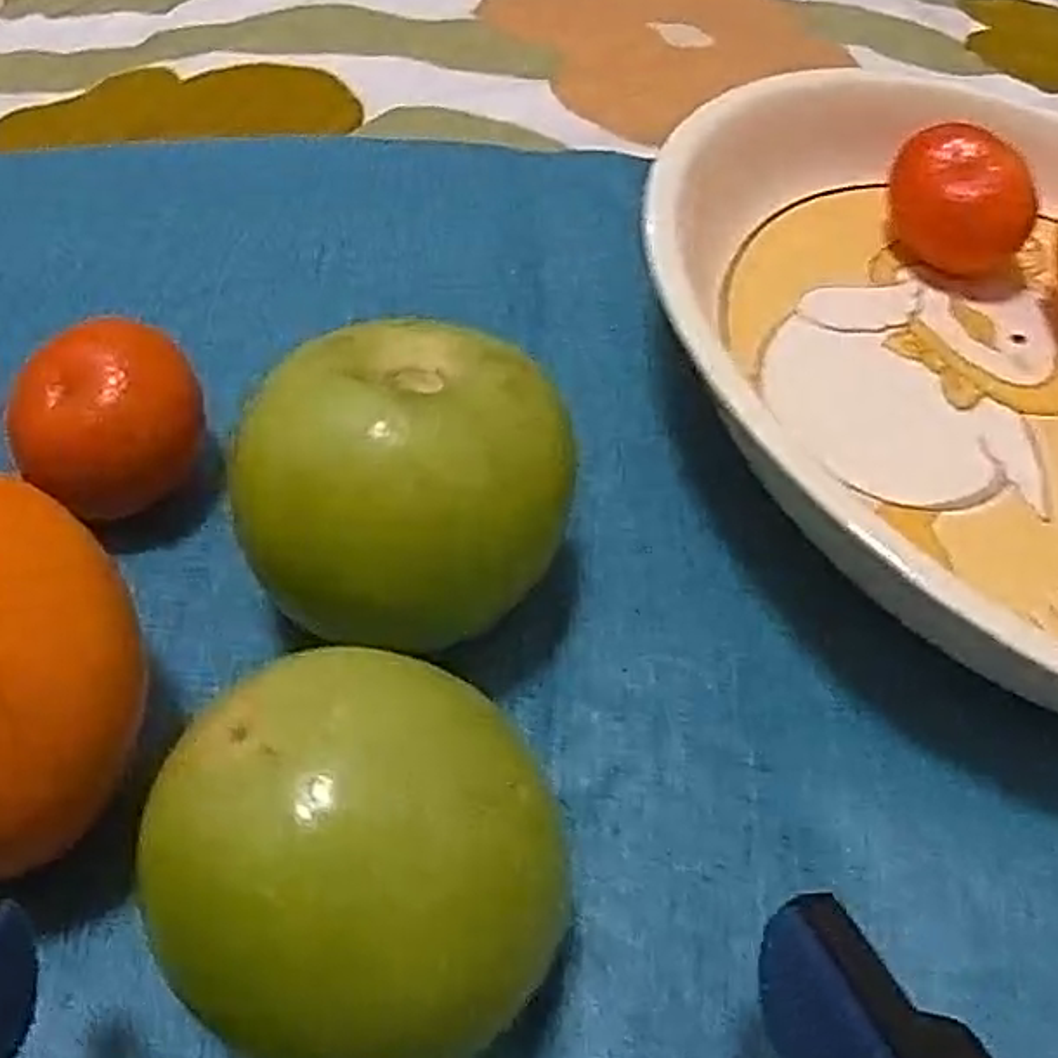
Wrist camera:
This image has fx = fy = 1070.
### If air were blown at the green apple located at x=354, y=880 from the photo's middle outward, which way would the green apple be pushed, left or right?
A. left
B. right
A. left

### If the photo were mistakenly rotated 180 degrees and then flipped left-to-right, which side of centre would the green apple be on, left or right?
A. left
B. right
A. left

